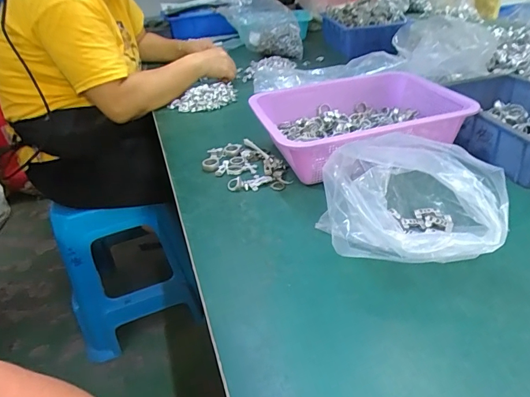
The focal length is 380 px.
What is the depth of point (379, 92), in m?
0.576
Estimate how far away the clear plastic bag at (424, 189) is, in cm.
40.4
